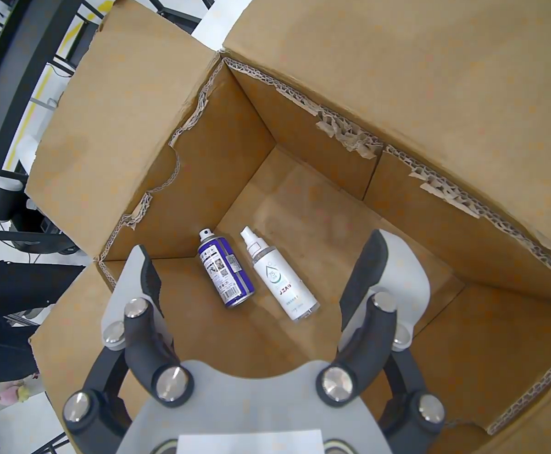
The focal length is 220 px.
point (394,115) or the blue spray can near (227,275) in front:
Point (394,115).
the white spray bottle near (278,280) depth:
26 cm.
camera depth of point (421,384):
7 cm.
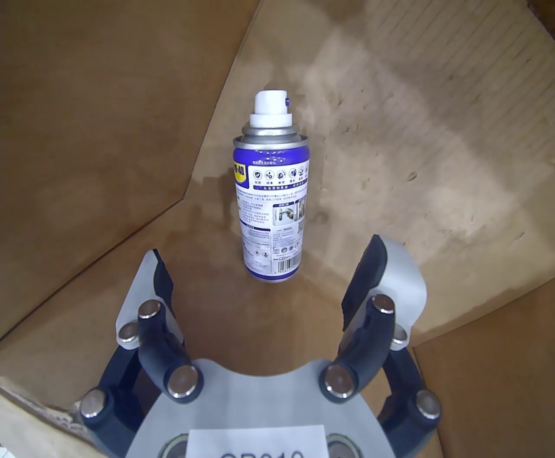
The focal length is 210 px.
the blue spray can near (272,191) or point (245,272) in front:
The blue spray can near (272,191).
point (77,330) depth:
9 cm.
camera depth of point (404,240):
16 cm.
